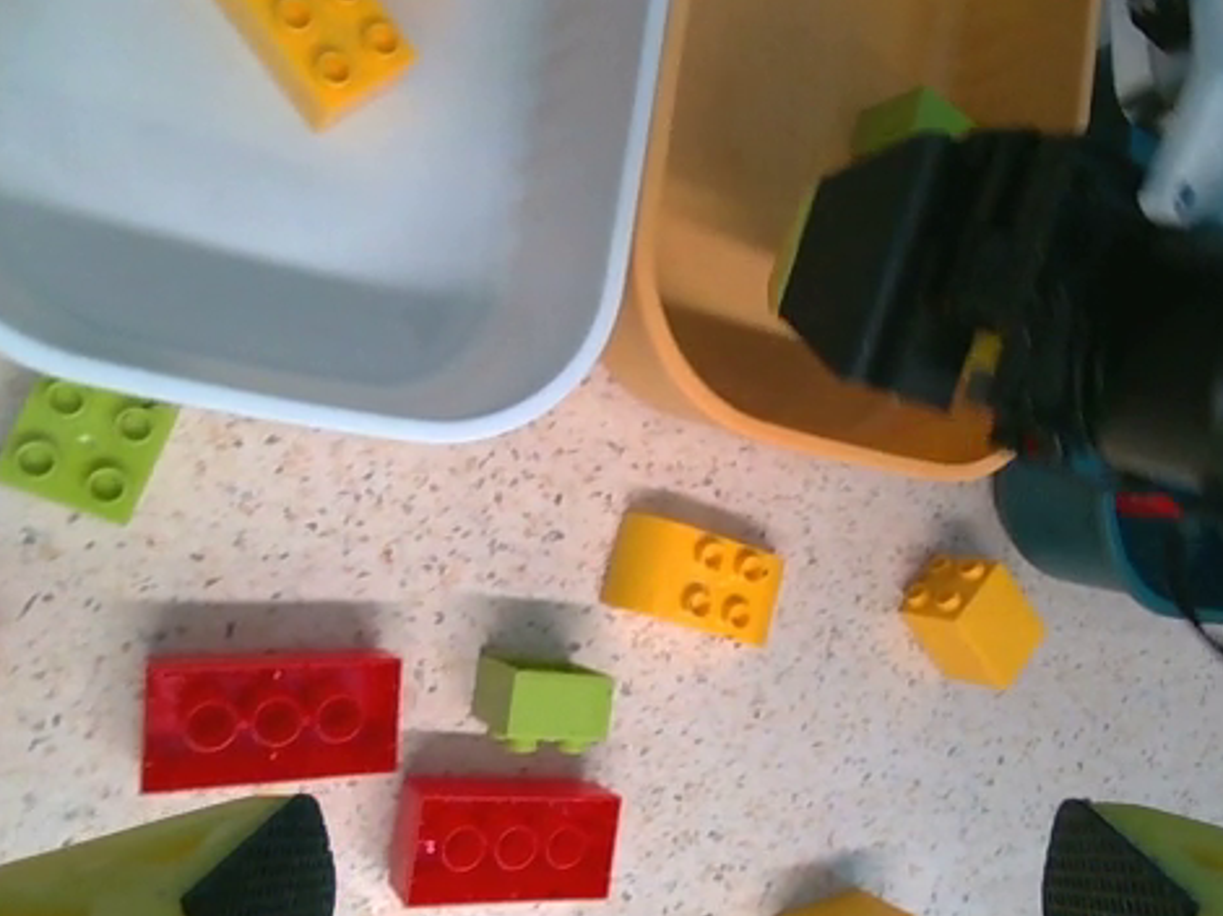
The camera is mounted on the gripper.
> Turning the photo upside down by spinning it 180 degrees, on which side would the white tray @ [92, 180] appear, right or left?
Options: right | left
right
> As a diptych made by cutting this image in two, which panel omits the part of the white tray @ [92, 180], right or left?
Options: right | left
right
